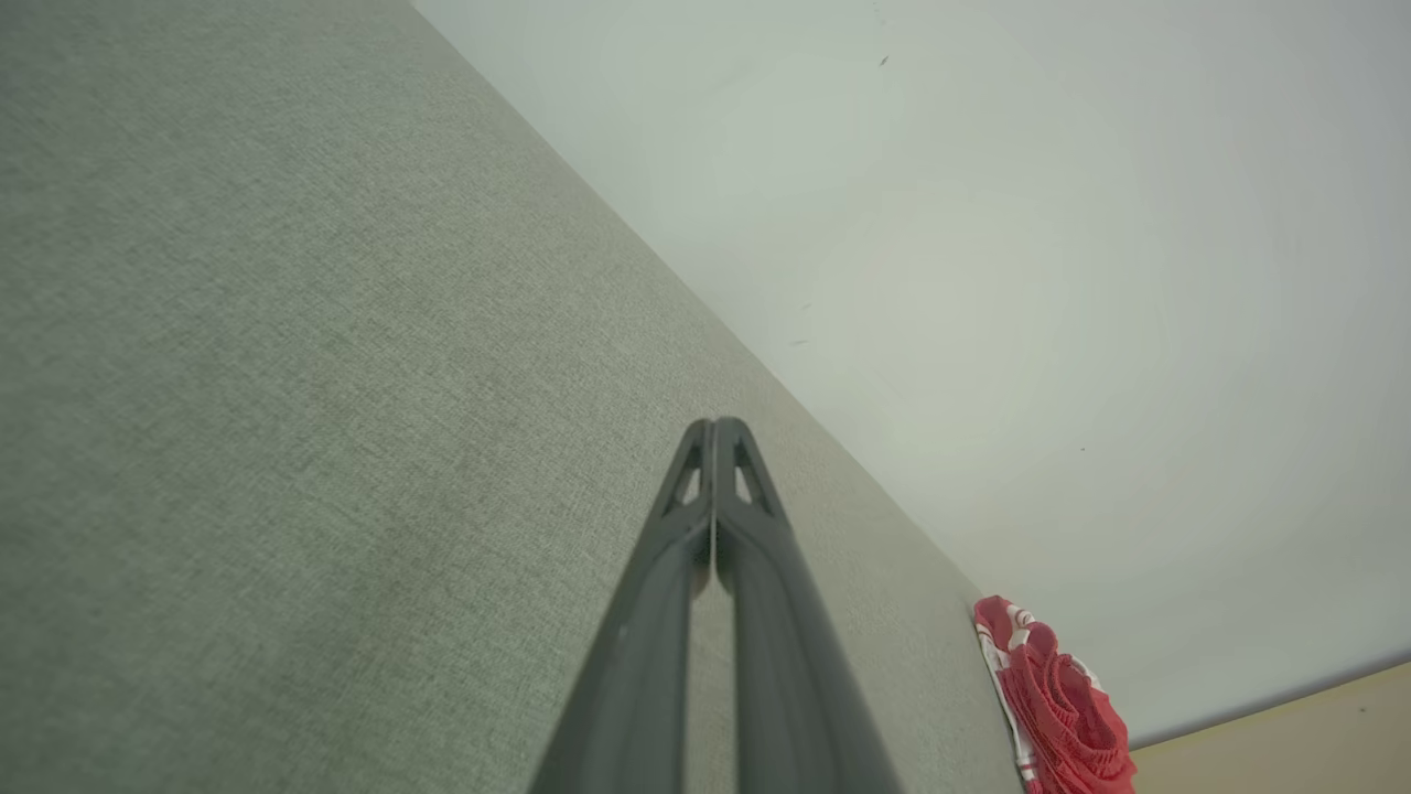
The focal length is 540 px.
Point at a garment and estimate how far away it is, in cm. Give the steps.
Location: (1053, 707)
Edges: (1004, 712), (1097, 684)
Apparent size = sqrt((1097 - 1004)^2 + (712 - 684)^2) = 97 px
Real size ≈ 8.8 cm
Depth = focal length * real size / apparent size = 540 * 8.8 / 97 = 49.0 cm
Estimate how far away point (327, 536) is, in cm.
16.2
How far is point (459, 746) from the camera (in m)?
0.160
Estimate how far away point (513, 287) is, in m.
0.296
